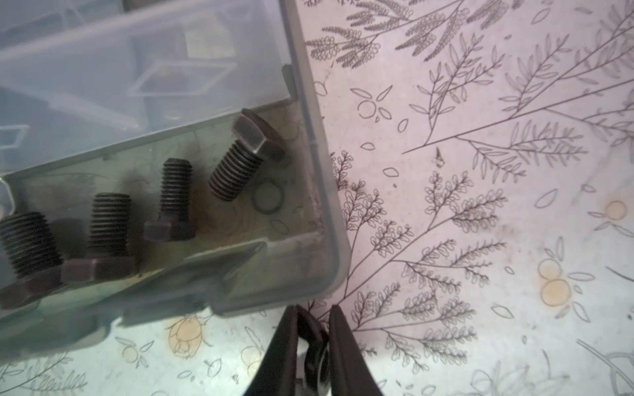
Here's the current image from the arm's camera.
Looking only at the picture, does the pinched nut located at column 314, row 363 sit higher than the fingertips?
No
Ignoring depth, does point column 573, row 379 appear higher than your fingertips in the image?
No
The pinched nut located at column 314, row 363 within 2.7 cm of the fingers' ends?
Yes
